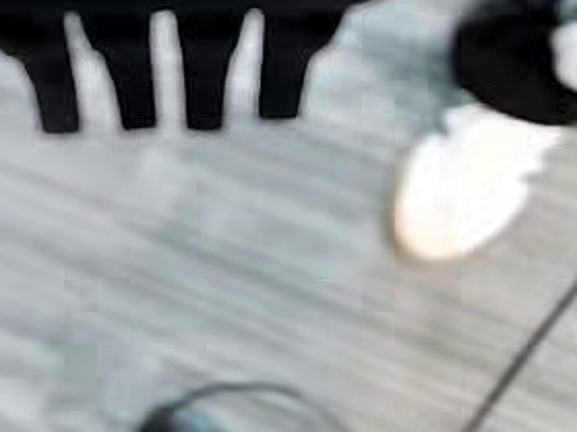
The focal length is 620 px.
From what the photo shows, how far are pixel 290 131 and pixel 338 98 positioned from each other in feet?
0.189

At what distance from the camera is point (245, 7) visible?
69mm

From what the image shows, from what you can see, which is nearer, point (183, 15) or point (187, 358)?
point (183, 15)

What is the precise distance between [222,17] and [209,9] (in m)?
0.016

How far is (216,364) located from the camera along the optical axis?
0.586 m

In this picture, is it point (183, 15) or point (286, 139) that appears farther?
point (286, 139)

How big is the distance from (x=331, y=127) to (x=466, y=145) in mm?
122

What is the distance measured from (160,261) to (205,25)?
0.505 metres

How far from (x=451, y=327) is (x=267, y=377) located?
0.568ft

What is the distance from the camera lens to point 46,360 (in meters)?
0.570

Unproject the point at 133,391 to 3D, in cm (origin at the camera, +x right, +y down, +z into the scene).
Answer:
(-14.3, 15.9, 57.7)

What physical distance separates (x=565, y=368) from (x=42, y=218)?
1.630 ft

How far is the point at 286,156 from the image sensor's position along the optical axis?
60.4cm

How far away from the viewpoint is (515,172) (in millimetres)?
605

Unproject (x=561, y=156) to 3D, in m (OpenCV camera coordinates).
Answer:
(0.253, -0.060, 0.633)

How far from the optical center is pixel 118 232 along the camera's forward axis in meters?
0.583

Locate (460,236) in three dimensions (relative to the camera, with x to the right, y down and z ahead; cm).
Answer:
(15.2, 1.6, 60.6)

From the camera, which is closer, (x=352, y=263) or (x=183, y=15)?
(x=183, y=15)

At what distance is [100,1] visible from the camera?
0.065 metres

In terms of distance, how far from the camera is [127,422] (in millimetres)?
575

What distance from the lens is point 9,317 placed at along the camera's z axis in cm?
56.8
